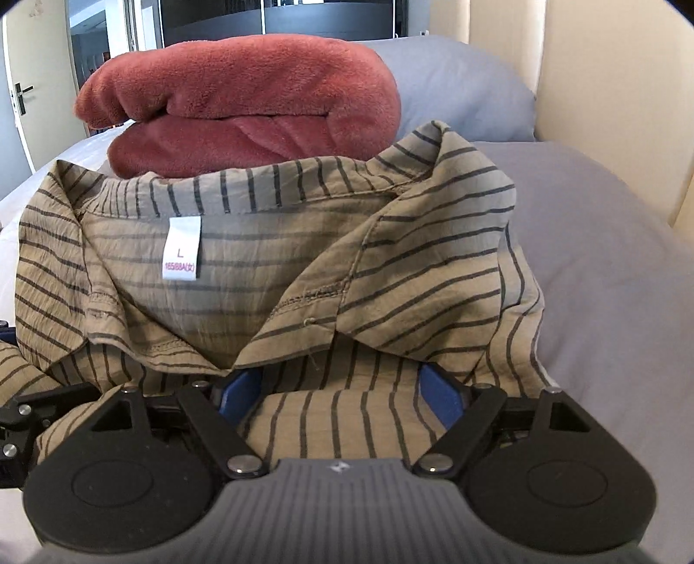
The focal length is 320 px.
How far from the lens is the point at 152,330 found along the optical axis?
0.12m

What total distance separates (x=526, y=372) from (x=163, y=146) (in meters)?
0.23

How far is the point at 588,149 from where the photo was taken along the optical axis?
432mm

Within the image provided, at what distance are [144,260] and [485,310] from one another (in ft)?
0.47

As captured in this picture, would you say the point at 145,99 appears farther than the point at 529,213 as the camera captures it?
No

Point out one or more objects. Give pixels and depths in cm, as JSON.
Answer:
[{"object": "folded red fleece blanket", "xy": [243, 87], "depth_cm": 14.9}]

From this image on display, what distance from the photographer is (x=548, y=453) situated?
0.177 feet

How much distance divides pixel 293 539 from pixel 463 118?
582 mm

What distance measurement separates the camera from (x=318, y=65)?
0.15 meters

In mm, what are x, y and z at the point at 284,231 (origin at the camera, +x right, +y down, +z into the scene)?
(-22, -25, 124)

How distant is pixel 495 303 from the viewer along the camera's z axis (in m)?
0.12

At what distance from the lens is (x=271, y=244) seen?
0.12m

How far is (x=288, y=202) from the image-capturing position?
12.4 centimetres

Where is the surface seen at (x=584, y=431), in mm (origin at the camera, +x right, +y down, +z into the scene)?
(65, 37, 63)

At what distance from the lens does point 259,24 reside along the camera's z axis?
1585 mm

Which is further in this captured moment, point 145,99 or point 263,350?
point 145,99

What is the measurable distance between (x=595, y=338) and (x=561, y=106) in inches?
23.30

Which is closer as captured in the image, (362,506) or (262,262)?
(362,506)
